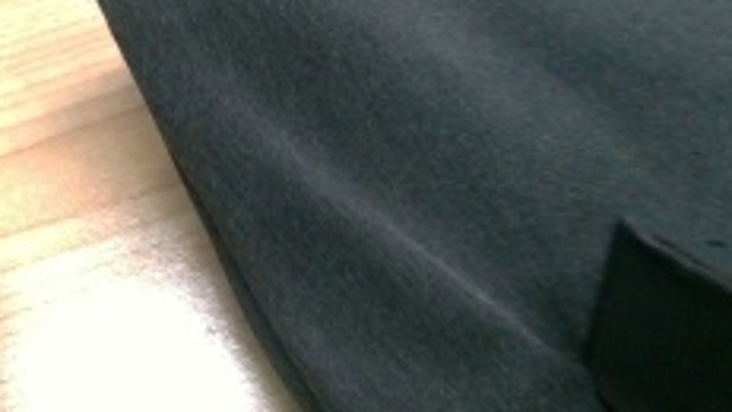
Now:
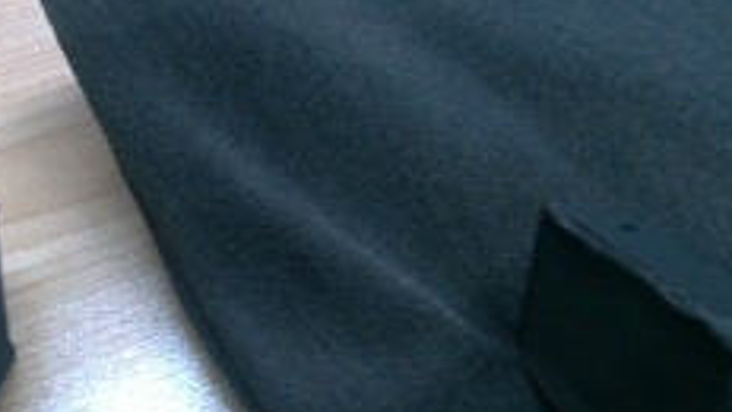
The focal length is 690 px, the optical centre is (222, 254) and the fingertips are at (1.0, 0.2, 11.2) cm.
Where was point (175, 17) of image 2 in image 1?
[238, 5]
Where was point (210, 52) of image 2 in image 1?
[274, 44]
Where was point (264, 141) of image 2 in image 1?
[328, 142]
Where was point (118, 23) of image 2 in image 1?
[178, 12]
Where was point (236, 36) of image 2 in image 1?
[301, 27]
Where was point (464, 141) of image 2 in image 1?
[535, 142]
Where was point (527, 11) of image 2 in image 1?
out of view
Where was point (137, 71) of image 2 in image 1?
[198, 65]
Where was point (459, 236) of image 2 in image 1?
[529, 246]
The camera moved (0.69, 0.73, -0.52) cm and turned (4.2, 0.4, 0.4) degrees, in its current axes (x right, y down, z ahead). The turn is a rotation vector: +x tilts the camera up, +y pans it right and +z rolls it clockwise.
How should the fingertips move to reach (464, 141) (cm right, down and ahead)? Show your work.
Same point in image 1: (535, 142)
Lens distortion: small
Without the rotation = (535, 142) rotated by (-4.2, -0.4, -0.4) degrees = (526, 192)
Disparity in x = 526 − 464 = 62 px
Pixels from centre = 526 − 222 = 304 px
Depth = (focal length × move right − pixels from centre × move ahead) ÷ disparity = (690 × 0.69 − 304 × (-0.52)) ÷ 62 = (476.1 − (-158.08)) ÷ 62 = 634.18 ÷ 62 = 10.2 cm
Right of the camera = (x − centre x) × depth ÷ focal length = (464 − 222) × 10.2 ÷ 690 = 3.6 cm
Down from the camera = (y − centre y) × depth ÷ focal length = (141 − 254) × 10.2 ÷ 690 = -1.7 cm
Offset = (right, down, depth) − fingertips = (3.6, -1.7, 10.2) − (1.0, 0.2, 11.2) = (2.6, -1.9, -1.0) cm
Between the fingers? no
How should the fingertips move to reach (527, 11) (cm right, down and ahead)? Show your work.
Same point in image 1: out of view, so can't triangulate
Depth by eye ≈ 12.2 cm
Right of the camera = (x − centre x) × depth ÷ focal length = (527 − 222) × 12.2 ÷ 690 = 5.4 cm
Down from the camera = (y − centre y) × depth ÷ focal length = (11 − 254) × 12.2 ÷ 690 = -4.3 cm
Offset = (right, down, depth) − fingertips = (5.4, -4.3, 12.2) − (1.0, 0.2, 11.2) = (4.4, -4.5, 1.0) cm
Between the fingers? no
